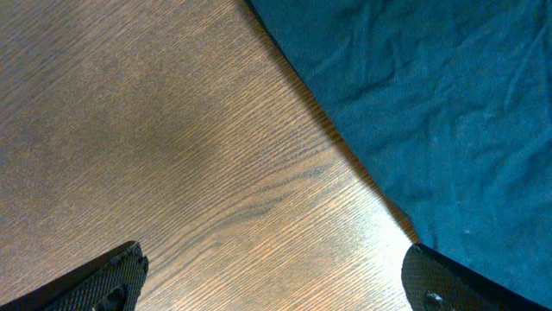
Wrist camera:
distance, fingertips to the navy garment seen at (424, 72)	163 mm
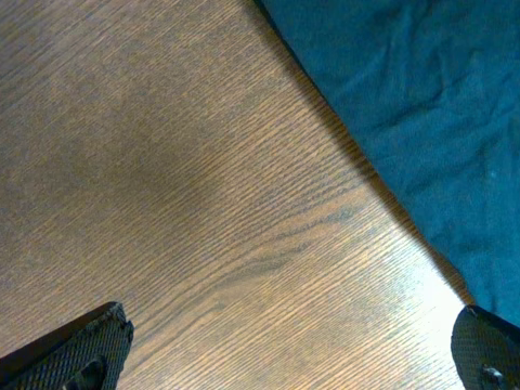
distance, fingertips to the navy garment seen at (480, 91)	162 mm
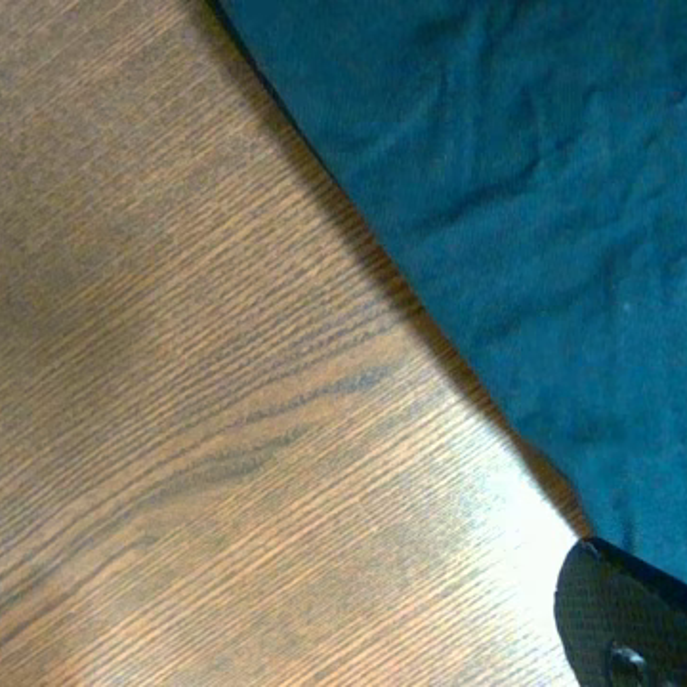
distance, fingertips to the navy garment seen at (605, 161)	163 mm
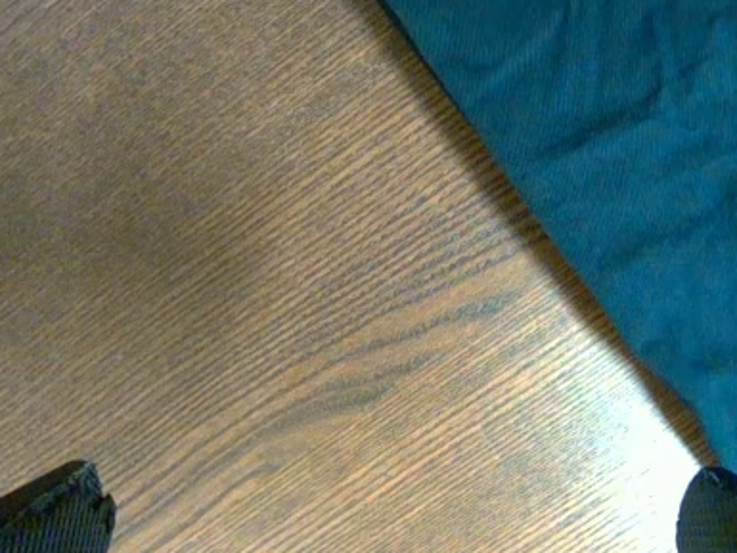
distance, fingertips to the navy garment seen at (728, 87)	162 mm
